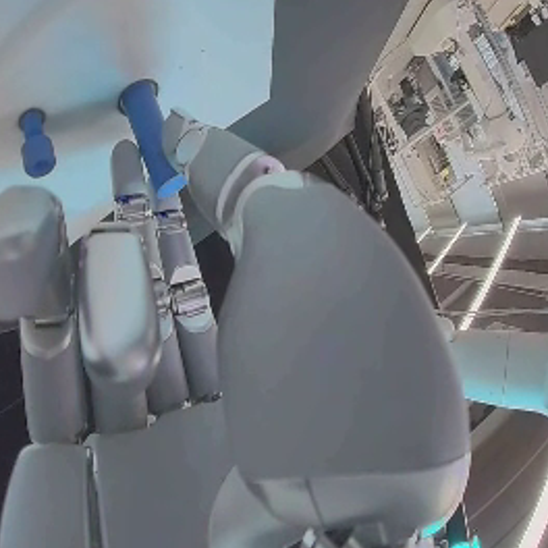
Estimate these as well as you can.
Is the slim blue peg at <152, 133> nearer the camera than pixel <59, 23> is?
A. No
B. Yes
Answer: A
Is pixel <376, 32> nearer the camera than pixel <117, 23> is?
A. No
B. Yes
Answer: A
Is pixel <358, 42> nearer the camera than pixel <341, 17> is?
A. Yes
B. No
Answer: B
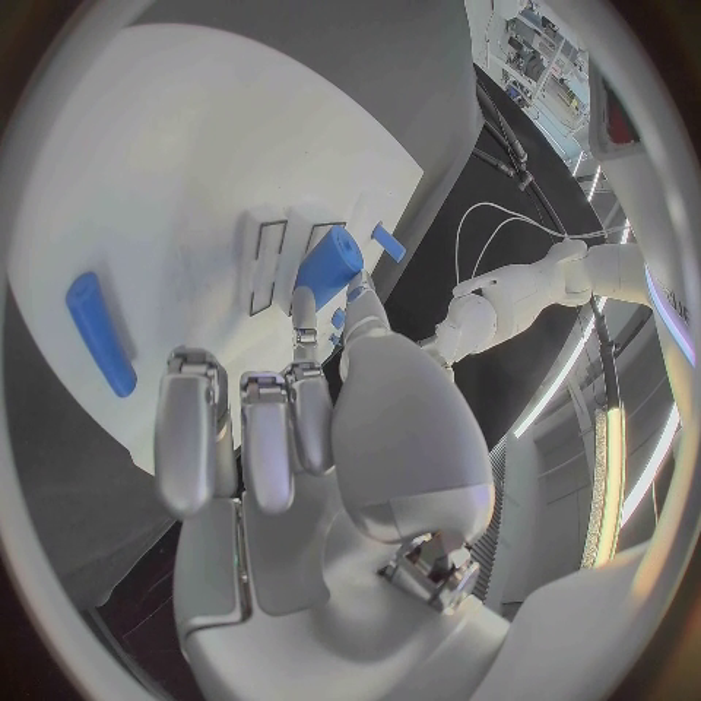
Is the board at <279, 263> nearer the camera than pixel <269, 159> is?
A. No
B. Yes
Answer: A
Is pixel <466, 273> nearer the camera than pixel <376, 159> is?
A. No
B. Yes
Answer: A
Is pixel <246, 365> nearer the camera than pixel <243, 155> is?
A. No
B. Yes
Answer: A
